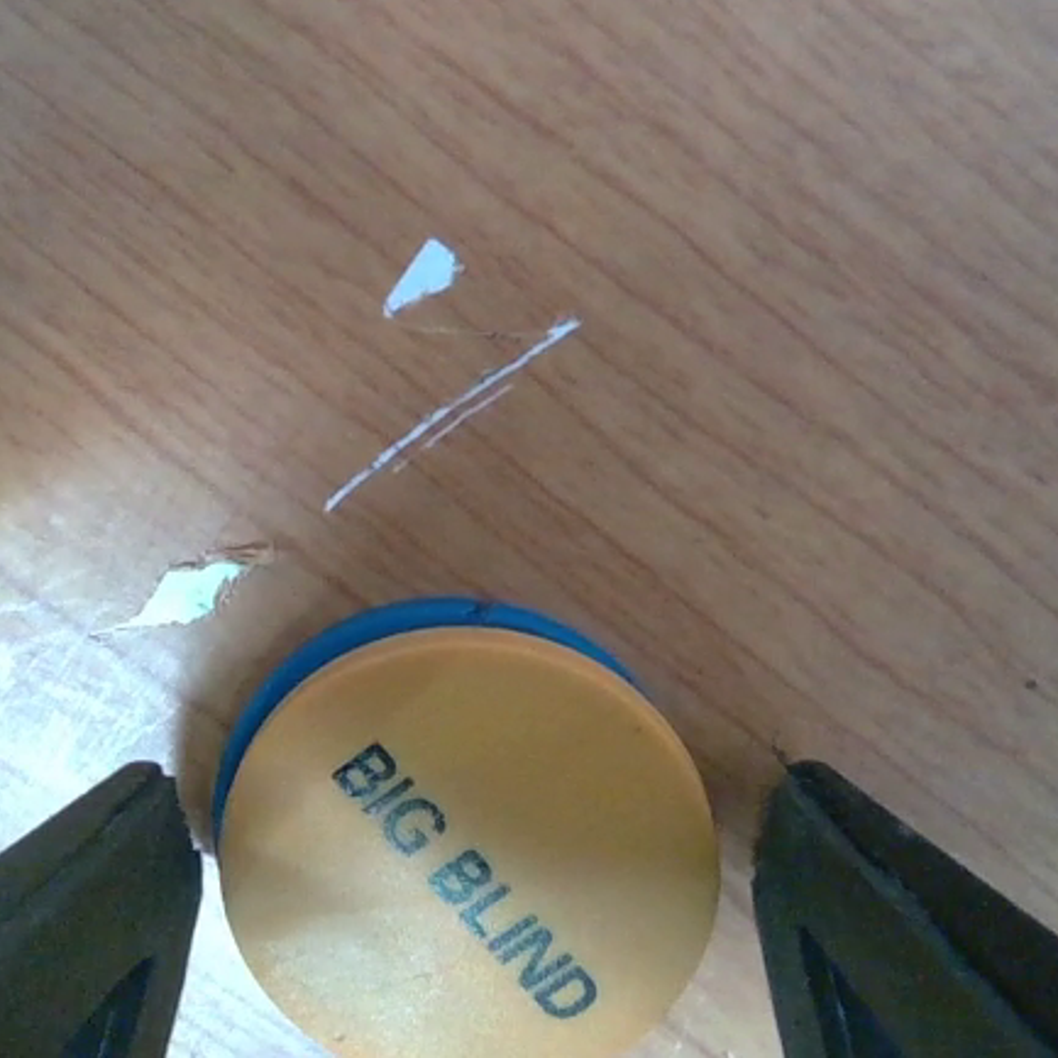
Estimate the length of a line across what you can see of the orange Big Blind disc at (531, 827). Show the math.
True span ≈ 4.7 cm
Edges: (213, 827), (714, 827)
Apparent span = 714 − 213 = 501 px
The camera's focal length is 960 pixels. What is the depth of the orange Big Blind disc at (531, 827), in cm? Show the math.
Depth = focal length × true span ÷ apparent span = 960 × 4.7 ÷ 501 = 9.0 cm
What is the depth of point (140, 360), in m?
0.09
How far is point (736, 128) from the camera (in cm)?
8.4
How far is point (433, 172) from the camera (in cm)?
8.6
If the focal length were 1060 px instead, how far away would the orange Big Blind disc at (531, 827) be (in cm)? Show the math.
Depth = focal length × true span ÷ apparent span = 1060 × 4.7 ÷ 501 = 9.9 cm
